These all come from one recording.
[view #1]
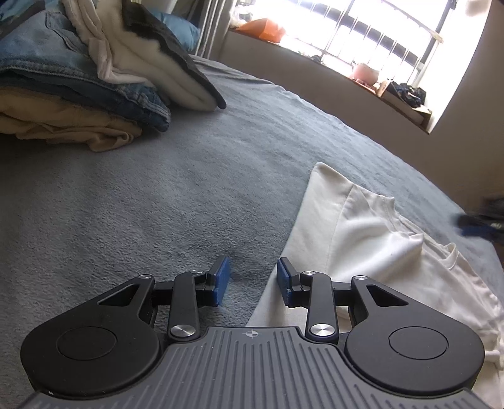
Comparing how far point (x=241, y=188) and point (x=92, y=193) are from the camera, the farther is point (x=241, y=188).
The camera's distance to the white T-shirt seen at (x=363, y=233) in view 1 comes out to 23.6 cm.
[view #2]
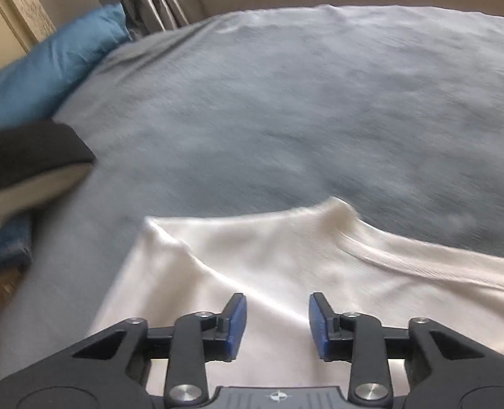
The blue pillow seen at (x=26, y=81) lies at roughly 54.3 cm from the camera.
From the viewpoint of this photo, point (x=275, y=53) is 38.1 cm away.
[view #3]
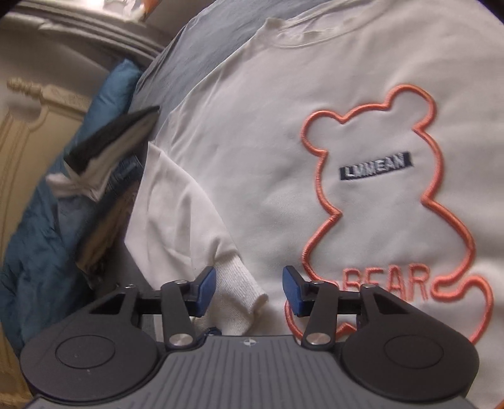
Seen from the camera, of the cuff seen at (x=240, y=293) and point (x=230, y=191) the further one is point (x=230, y=191).
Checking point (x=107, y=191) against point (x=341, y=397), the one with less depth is point (x=341, y=397).
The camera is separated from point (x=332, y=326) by 6.3 cm.
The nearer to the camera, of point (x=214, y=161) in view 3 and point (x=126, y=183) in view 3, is point (x=214, y=161) in view 3.
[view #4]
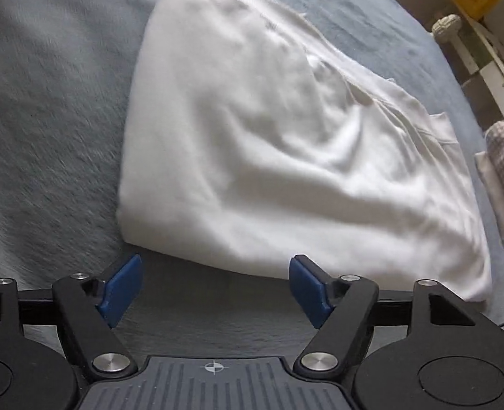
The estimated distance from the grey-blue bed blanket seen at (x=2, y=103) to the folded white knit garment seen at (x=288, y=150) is 18.6 cm.
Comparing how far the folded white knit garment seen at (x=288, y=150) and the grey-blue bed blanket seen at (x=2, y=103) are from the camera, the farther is the folded white knit garment.
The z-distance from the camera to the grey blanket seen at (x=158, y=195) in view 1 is 18.4 cm.
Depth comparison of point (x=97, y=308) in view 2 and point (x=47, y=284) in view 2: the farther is point (x=47, y=284) in view 2.
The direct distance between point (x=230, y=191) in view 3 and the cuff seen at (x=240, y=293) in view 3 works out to 9.1 cm.
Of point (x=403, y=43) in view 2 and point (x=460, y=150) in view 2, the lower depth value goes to point (x=460, y=150) in view 2.
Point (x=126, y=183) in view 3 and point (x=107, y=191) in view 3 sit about 4.1 cm from each other.
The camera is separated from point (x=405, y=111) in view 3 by 11.6 cm.
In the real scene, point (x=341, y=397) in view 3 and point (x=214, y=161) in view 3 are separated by 23.1 cm, point to point.
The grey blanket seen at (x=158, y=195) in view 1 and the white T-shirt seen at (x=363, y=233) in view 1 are 20.7 cm apart.
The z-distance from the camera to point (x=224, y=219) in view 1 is 19.0 cm.
